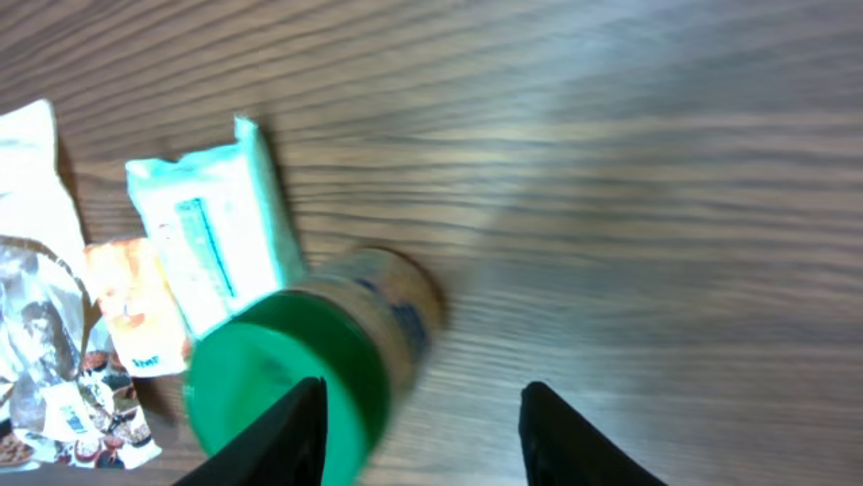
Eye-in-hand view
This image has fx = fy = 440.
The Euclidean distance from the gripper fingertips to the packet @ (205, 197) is 151 mm.
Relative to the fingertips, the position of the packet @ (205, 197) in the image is higher.
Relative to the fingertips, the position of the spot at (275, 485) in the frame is lower.
